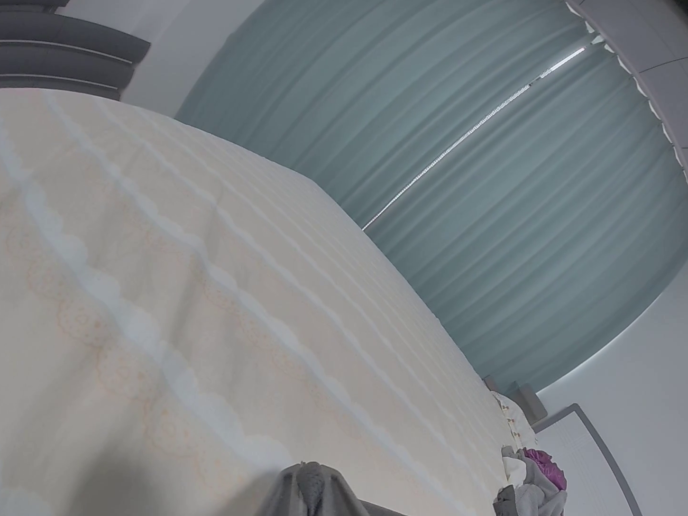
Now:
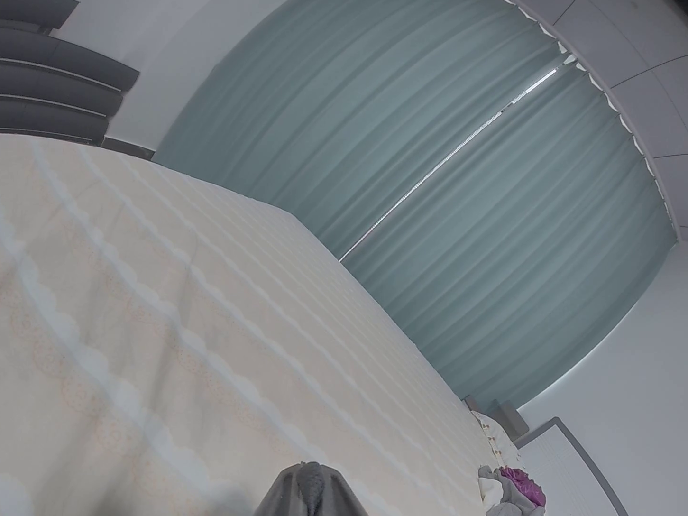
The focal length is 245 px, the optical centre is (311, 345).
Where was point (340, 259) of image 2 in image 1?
[363, 228]
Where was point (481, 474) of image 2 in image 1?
[504, 453]
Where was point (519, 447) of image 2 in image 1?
[537, 431]
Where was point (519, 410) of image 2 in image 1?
[538, 394]
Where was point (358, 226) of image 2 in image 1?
[382, 196]
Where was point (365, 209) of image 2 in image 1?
[389, 178]
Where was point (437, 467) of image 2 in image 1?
[468, 441]
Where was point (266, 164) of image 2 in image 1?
[285, 132]
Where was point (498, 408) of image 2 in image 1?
[517, 390]
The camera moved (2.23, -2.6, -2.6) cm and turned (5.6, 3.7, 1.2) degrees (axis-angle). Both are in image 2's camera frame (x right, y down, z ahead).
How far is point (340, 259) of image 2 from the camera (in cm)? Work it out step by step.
Same point in image 1: (363, 228)
Lens distortion: too large to triangulate
Estimated depth ≈ 146.9 cm
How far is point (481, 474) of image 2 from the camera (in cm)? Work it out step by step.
Same point in image 1: (504, 453)
Lens distortion: too large to triangulate
Estimated depth ≈ 55.0 cm
